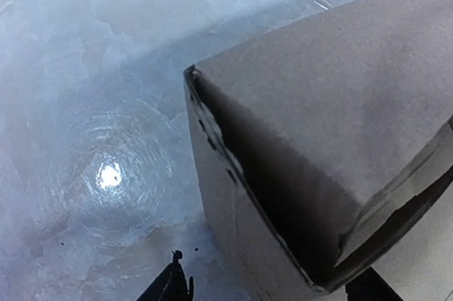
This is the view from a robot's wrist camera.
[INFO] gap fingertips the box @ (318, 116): 62 millimeters
